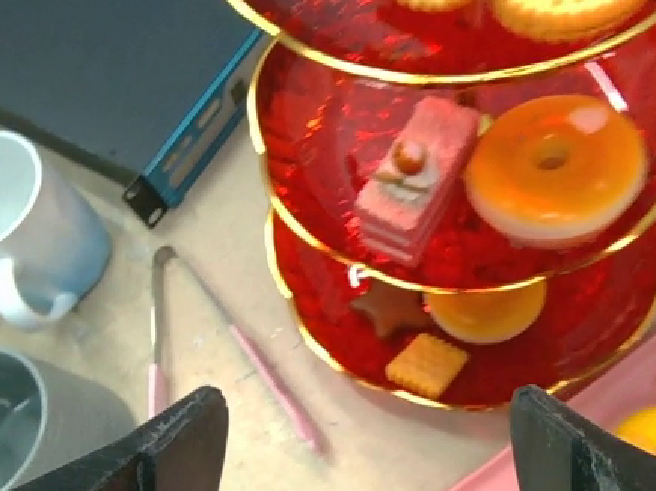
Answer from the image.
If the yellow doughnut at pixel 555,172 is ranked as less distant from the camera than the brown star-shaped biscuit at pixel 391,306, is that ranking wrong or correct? Correct.
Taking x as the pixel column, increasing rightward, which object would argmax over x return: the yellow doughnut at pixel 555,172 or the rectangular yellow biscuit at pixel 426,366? The yellow doughnut.
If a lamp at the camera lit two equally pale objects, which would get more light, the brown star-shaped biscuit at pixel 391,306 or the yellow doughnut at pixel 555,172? The yellow doughnut.
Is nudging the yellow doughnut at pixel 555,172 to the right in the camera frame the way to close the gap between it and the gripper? No.
